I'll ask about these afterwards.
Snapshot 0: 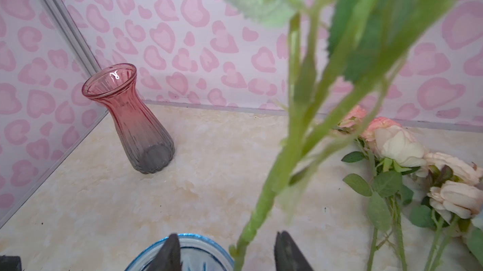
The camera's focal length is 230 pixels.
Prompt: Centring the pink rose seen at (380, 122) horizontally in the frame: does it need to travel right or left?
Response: left

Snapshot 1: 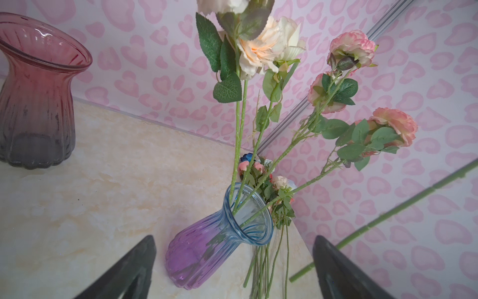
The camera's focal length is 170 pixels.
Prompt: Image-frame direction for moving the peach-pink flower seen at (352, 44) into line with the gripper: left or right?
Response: left

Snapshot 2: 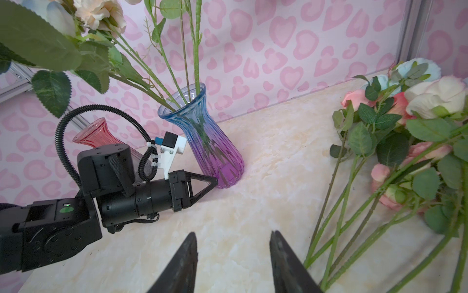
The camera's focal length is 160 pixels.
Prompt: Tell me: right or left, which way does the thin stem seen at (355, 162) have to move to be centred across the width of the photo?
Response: left

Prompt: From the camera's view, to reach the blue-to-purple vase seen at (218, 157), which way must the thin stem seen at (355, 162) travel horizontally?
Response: left

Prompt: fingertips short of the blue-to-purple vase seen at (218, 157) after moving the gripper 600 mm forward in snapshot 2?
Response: no

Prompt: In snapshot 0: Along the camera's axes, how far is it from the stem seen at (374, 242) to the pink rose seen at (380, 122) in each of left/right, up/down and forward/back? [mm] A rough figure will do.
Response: right by 72, up by 165 and forward by 91

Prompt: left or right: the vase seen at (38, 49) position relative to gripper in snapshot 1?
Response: left

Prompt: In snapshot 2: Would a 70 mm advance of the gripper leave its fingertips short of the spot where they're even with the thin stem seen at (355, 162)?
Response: yes

